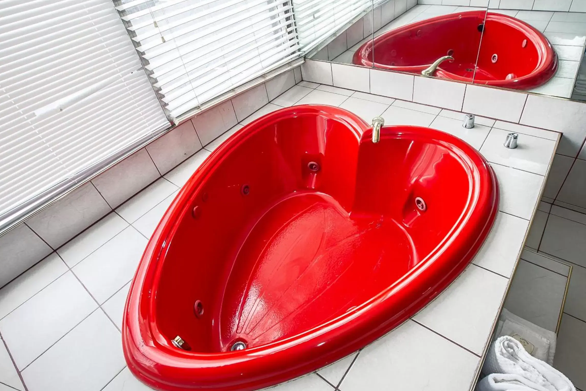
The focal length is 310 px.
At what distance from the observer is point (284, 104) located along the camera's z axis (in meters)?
1.80

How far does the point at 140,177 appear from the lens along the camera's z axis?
1.44 metres

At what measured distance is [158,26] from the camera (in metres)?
1.27

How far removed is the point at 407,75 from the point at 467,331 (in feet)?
4.00

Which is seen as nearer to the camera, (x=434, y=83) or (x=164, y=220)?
(x=164, y=220)

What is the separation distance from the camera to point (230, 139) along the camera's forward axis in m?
1.54

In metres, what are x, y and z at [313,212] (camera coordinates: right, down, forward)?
(0.12, 0.09, 1.67)

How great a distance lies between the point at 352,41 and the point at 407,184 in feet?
3.23

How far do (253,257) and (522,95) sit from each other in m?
1.39

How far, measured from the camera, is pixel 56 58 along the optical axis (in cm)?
108

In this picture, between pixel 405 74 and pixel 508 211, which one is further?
pixel 405 74

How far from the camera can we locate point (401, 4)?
167cm

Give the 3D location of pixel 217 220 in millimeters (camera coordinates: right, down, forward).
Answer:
(-339, 112, 1437)

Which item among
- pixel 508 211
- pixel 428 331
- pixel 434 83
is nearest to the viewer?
pixel 428 331

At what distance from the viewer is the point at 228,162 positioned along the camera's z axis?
149cm

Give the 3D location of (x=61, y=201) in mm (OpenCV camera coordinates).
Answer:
(-879, 20, 1237)

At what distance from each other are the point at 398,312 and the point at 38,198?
1.30 m

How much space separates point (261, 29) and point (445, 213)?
132 centimetres

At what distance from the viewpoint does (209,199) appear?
1.39m

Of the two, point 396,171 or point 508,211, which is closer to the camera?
point 508,211

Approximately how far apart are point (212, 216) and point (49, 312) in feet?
2.04

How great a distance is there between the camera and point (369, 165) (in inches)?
57.7

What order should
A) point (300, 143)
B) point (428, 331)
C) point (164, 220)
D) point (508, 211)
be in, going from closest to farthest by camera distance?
1. point (428, 331)
2. point (508, 211)
3. point (164, 220)
4. point (300, 143)
